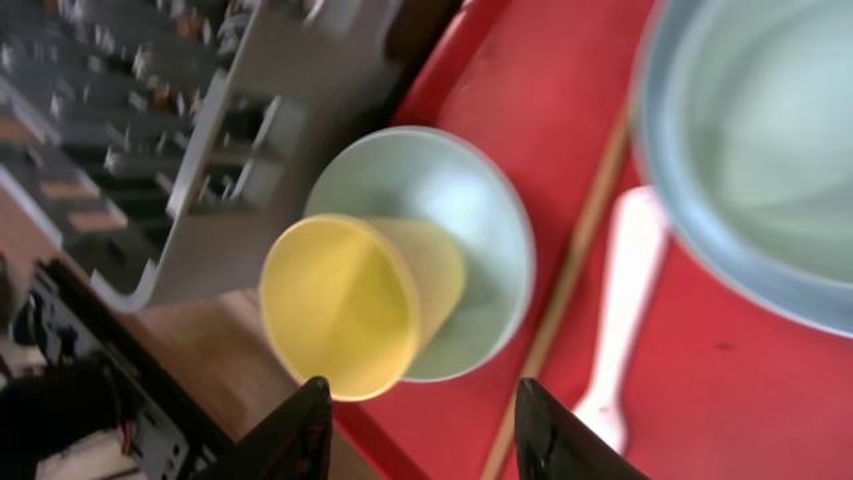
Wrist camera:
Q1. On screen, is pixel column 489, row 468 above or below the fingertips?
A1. below

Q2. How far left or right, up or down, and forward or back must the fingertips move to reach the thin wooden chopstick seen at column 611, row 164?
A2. right by 8.6 centimeters, up by 2.0 centimeters, forward by 12.4 centimeters

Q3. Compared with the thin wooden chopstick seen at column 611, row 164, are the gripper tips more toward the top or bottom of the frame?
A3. bottom

